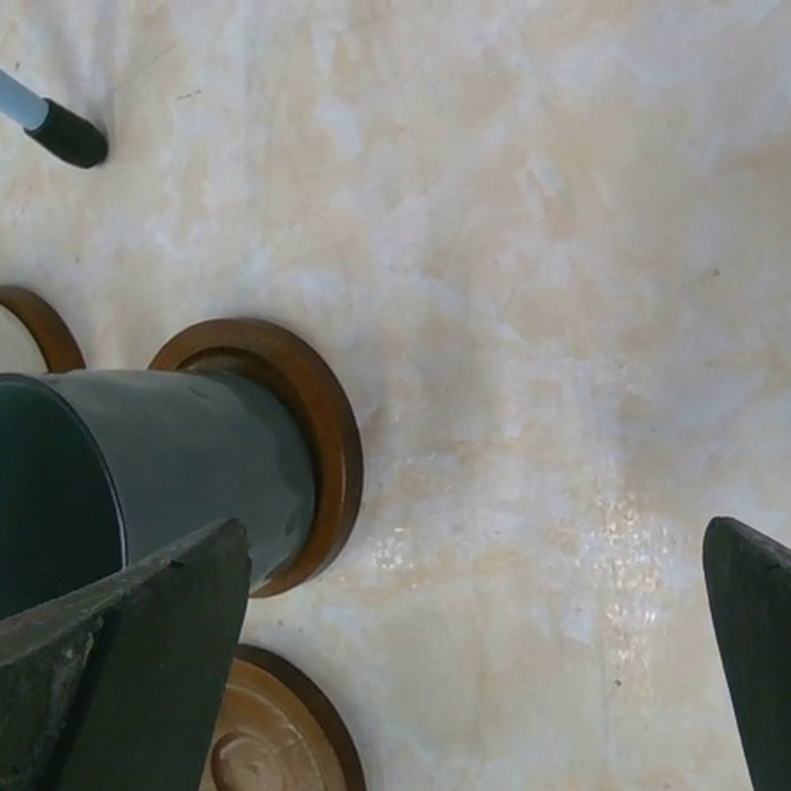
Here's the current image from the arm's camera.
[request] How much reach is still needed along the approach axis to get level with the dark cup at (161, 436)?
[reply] 5.9 cm
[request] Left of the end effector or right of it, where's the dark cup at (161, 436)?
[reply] left
